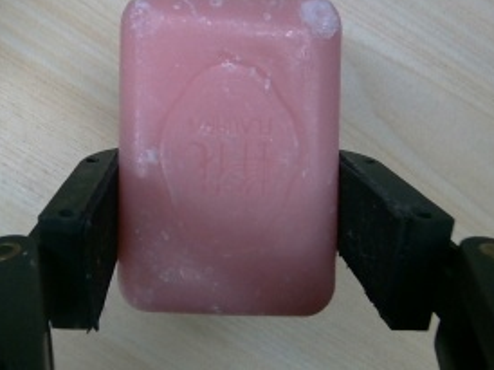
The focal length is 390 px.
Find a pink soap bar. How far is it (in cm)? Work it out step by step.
Pixel: (228, 145)
Edge pixels: (119, 152), (337, 156)
Apparent size = √((337 − 119)² + (156 − 152)²) = 218 px
Actual size ≈ 4.9 cm
Distance from the camera = focal length × actual size ÷ apparent size = 390 × 4.9 ÷ 218 = 8.8 cm
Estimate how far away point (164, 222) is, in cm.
8.6
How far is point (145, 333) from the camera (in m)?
0.16
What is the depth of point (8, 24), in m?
0.15
